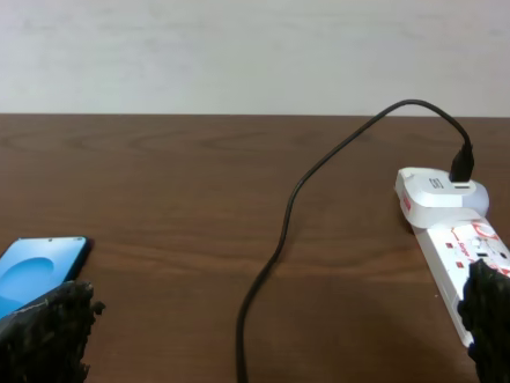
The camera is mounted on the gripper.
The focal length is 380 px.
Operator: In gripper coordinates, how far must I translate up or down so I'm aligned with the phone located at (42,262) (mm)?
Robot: The up/down offset of the phone located at (42,262) from the tool axis, in the tool frame, is 137 millimetres down.
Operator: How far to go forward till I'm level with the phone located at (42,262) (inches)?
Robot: 7.6 inches forward.
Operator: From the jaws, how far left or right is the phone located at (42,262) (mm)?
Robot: 197 millimetres to the left to line up with the phone located at (42,262).
